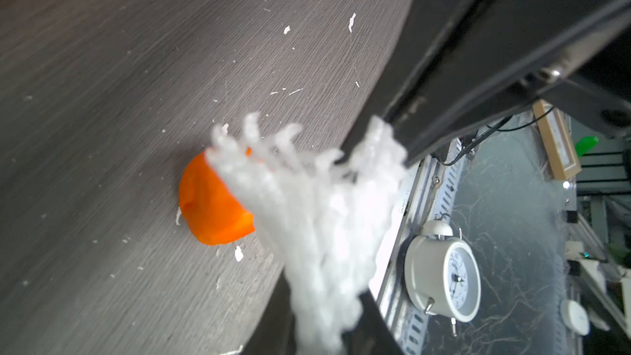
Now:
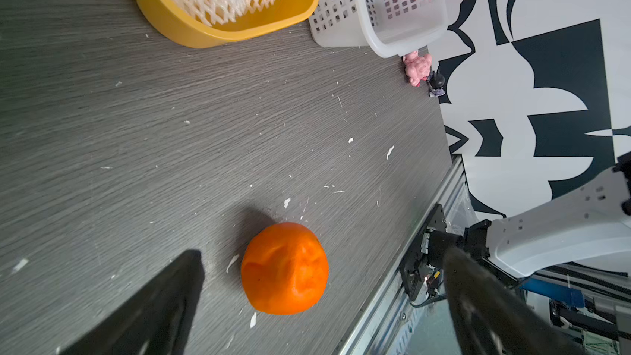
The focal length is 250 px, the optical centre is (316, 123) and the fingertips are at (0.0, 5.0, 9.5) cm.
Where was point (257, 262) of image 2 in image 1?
[189, 201]
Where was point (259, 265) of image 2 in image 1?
[190, 203]
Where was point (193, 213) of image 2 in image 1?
[97, 187]
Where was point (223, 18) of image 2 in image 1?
out of view
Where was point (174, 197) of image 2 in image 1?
[60, 180]
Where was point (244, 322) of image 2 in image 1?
[227, 260]
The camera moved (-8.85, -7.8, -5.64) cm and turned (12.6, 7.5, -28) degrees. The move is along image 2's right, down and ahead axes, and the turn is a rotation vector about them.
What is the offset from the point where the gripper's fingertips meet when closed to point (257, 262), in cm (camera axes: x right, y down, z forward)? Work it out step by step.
Match in image 1: (189, 201)
Lens distortion: small
With the camera's turn undone = (189, 201) rotated by (-12.6, -7.5, 28) degrees = (94, 182)
Disparity in x = 94 − 257 = -163 px
Pixels from centre = 94 − 316 = -222 px
Depth = (focal length × move right − pixels from centre × move ahead) / disparity = (250 × (-8.85) − (-222) × (-5.64)) / (-163) = (-2212.5 − 1252.08) / (-163) = -3464.58 / (-163) = 21.3 cm
Right of the camera ≈ -5.0 cm
Down from the camera ≈ 11.1 cm
Offset = (right, down, depth) − fingertips = (-5.0, 11.1, 21.3) − (0.0, 5.0, 9.5) = (-5.0, 6.1, 11.8) cm
Between the fingers? no
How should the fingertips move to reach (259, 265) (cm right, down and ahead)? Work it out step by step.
Match in image 1: (190, 203)
Lens distortion: small
With the camera's turn undone = (190, 203) rotated by (-12.6, -7.5, 28) degrees = (93, 185)
Disparity in x = 93 − 259 = -166 px
Pixels from centre = 93 − 316 = -223 px
Depth = (focal length × move right − pixels from centre × move ahead) / disparity = (250 × (-8.85) − (-223) × (-5.64)) / (-166) = (-2212.5 − 1257.72) / (-166) = -3470.22 / (-166) = 20.9 cm
Right of the camera ≈ -4.8 cm
Down from the camera ≈ 11.1 cm
Offset = (right, down, depth) − fingertips = (-4.8, 11.1, 20.9) − (0.0, 5.0, 9.5) = (-4.8, 6.1, 11.4) cm
Between the fingers? no
